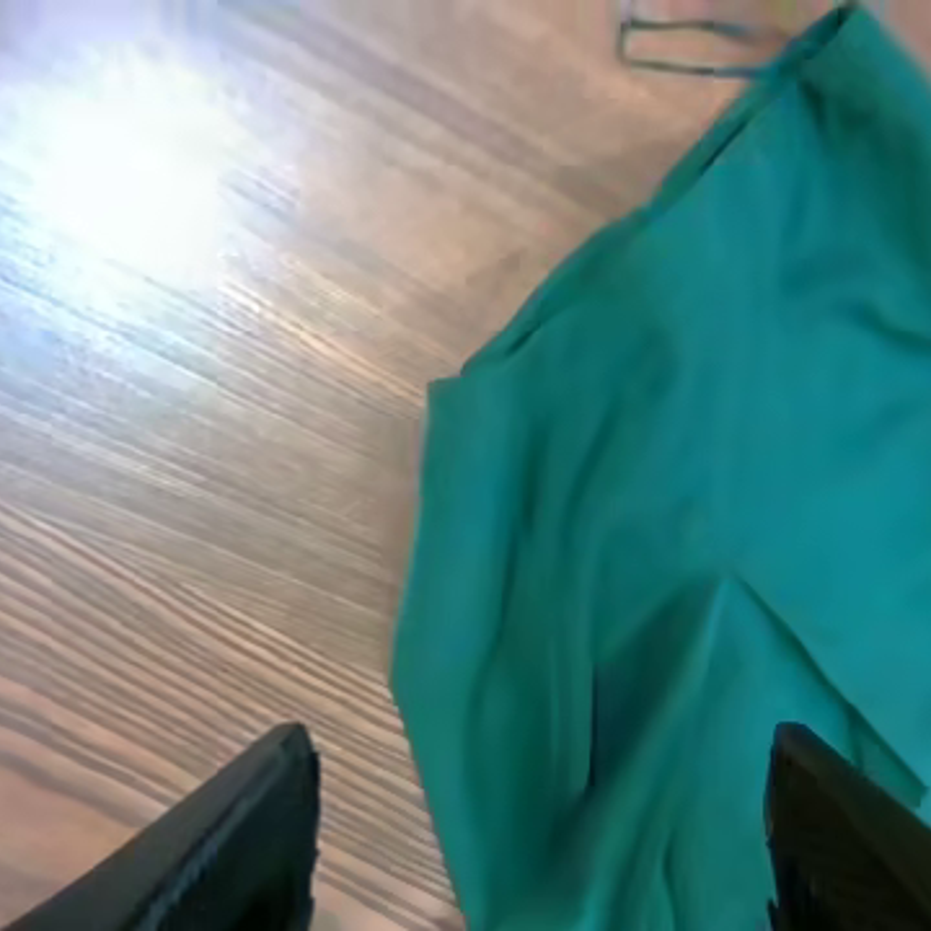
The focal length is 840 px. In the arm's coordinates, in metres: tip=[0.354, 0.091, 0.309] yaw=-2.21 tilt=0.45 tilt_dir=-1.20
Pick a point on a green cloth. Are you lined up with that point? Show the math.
Green cloth: at (821, 500)
Spot straight below the gripper: (381, 481)
Error right in the image ~ 0.242 m
Error up in the image ~ -0.013 m
Image right, in the arm's axes = (cos(yaw), sin(yaw)) = (cos(-2.21), sin(-2.21)) = (-0.597, -0.803)
Image up, in the arm's axes = (-sin(yaw), cos(yaw)) = (0.803, -0.597)
Move = error right * image right + error up * image up = 0.242 * (-0.597, -0.803) + (-0.013) * (0.803, -0.597) = (-0.155, -0.187) m
Target = tip + move = (0.354, 0.091) + (-0.155, -0.187) = (0.199, -0.096) m
Distance to move = sqrt((-0.155)**2 + (-0.187)**2) = 0.243 m
Lined up (within 0.02 m)? 0.243 >= 0.02, so no
